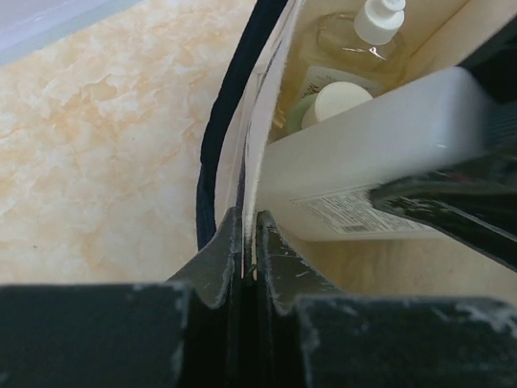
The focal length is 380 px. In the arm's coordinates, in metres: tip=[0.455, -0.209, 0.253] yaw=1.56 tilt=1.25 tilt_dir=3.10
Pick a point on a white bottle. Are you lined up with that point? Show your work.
White bottle: pixel (422, 127)
Spot straight below the gripper: (252, 220)
Error right in the picture ≈ 0.062 m
Error up in the picture ≈ 0.032 m
Picture right, in the arm's axes = (cos(yaw), sin(yaw)) = (cos(1.56), sin(1.56)) = (0.011, 1.000)
Picture up, in the arm's axes = (-sin(yaw), cos(yaw)) = (-1.000, 0.011)
Move = error right × picture right + error up × picture up = 0.062 × (0.011, 1.000) + 0.032 × (-1.000, 0.011) = (-0.031, 0.062) m
Goal = tip + move = (0.455, -0.209) + (-0.031, 0.062) = (0.424, -0.147) m
Distance to move = √((-0.031)² + 0.062²) = 0.069 m
Lined up (within 0.02 m)? 0.069 ≥ 0.02, so no
